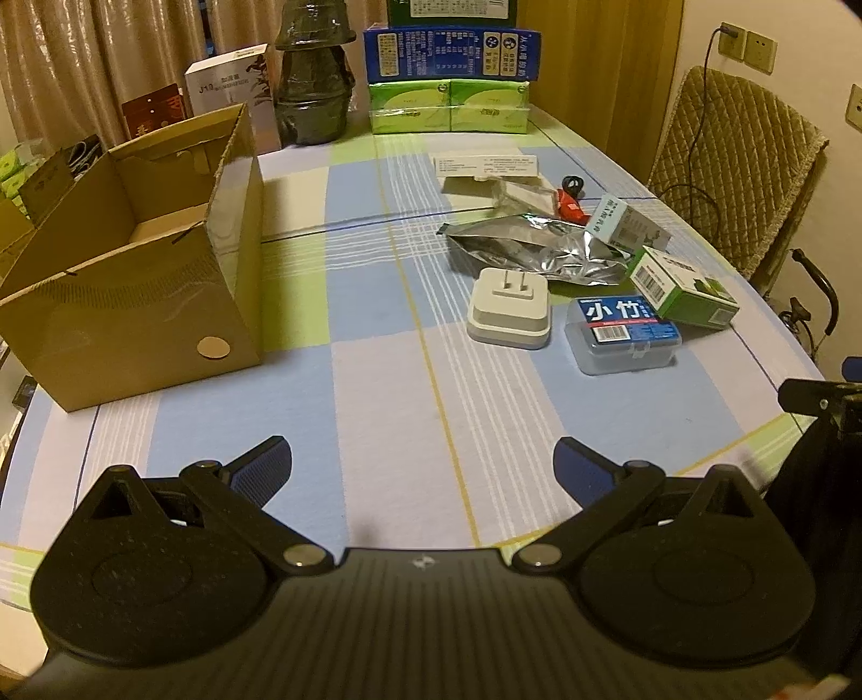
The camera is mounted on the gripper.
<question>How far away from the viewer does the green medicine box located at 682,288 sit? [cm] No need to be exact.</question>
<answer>Approx. 25 centimeters</answer>
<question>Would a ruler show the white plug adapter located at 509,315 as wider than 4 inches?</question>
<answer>No</answer>
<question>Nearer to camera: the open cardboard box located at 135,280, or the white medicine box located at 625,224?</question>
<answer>The open cardboard box</answer>
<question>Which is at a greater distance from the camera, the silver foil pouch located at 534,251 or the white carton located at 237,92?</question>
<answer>The white carton</answer>
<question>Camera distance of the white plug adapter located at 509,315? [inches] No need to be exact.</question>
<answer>Approx. 12 inches</answer>
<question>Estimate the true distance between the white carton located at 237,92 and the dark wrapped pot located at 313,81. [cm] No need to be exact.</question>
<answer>Approx. 13 centimeters</answer>
